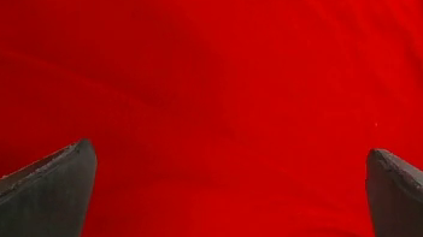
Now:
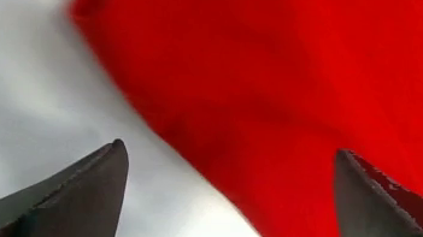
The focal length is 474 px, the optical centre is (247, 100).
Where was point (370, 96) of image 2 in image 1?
[194, 128]
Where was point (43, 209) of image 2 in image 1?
on the gripper
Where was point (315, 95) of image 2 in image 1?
[136, 155]
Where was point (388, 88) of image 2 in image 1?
[208, 113]
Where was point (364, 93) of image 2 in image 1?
[186, 129]
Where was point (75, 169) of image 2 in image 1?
on the gripper
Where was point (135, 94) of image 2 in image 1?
out of view
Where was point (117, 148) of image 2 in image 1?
on the gripper
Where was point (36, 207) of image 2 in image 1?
on the gripper
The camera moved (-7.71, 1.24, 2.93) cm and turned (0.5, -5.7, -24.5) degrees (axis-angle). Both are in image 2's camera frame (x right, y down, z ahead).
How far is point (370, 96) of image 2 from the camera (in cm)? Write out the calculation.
In image 1: (194, 128)
Lens distortion: small
Corrected for the turn = (194, 128) rotated by (-0.5, 5.7, 24.5) degrees = (232, 117)
Disparity in x = 232 − 370 = -138 px
Pixels from centre = 232 − 247 = -15 px
Depth = (focal length × move right − pixels from centre × move ahead) ÷ disparity = (474 × (-7.71) − (-15) × 2.93) ÷ (-138) = (-3654.54 − (-43.95)) ÷ (-138) = -3610.59 ÷ (-138) = 26.2 cm
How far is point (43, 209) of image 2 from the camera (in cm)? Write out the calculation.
In image 1: it moves with the camera, so can't triangulate
Estimated depth ≈ 9.1 cm
